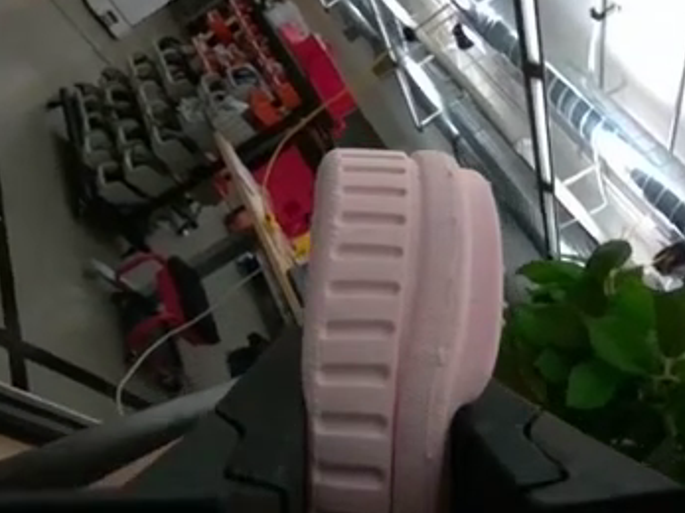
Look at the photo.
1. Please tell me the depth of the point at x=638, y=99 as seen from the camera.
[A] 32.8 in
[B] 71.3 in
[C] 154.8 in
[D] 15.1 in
C
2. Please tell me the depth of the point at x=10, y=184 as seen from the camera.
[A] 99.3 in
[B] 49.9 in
A
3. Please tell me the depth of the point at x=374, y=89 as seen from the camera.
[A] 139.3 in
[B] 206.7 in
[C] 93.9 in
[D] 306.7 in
B
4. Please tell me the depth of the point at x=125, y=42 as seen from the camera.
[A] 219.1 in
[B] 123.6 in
A
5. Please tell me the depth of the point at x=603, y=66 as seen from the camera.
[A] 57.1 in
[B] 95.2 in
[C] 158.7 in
C
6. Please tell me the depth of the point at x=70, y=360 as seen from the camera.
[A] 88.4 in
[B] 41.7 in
A
